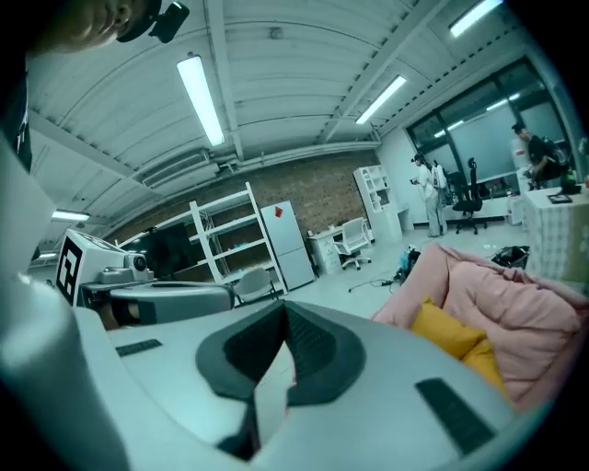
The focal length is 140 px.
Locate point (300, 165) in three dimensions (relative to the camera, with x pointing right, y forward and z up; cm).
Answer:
(29.0, 287.7, 154.7)

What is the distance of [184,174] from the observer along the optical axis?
1877 millimetres

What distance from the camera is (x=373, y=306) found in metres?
1.218

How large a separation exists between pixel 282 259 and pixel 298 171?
192.9cm

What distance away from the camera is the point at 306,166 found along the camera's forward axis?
2906 millimetres

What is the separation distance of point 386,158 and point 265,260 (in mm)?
4067

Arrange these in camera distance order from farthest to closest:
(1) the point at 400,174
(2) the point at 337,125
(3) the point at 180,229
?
1. (1) the point at 400,174
2. (2) the point at 337,125
3. (3) the point at 180,229

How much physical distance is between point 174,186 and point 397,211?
456.7 centimetres

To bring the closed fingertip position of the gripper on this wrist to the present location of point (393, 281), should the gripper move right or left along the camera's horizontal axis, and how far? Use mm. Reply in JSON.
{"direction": "right", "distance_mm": 1315}

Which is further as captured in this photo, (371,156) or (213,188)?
(371,156)

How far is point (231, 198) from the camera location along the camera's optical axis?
203.1 centimetres

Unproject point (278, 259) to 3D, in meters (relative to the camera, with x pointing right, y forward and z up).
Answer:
(-0.147, 2.232, -0.407)

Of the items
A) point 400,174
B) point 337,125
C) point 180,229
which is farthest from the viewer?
point 400,174

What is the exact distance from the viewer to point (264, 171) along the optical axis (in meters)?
2.729

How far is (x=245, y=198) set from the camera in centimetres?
228.3

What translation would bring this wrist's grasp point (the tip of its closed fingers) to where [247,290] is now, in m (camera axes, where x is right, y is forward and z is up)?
(-0.437, 1.336, -0.559)

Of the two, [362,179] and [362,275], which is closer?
[362,275]

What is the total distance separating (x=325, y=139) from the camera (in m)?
2.586

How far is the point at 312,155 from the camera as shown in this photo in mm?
2791

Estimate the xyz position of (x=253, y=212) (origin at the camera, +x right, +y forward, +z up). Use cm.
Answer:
(-64.8, 259.8, 43.8)

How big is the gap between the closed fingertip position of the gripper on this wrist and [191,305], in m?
0.097

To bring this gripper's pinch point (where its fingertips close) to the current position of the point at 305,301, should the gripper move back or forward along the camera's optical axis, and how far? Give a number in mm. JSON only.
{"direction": "forward", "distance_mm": 1742}

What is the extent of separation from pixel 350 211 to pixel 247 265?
2.604 meters

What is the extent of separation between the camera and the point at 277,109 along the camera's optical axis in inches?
66.24

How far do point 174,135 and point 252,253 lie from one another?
2332 millimetres

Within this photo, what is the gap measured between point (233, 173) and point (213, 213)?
0.860 m

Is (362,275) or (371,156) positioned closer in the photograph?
(362,275)
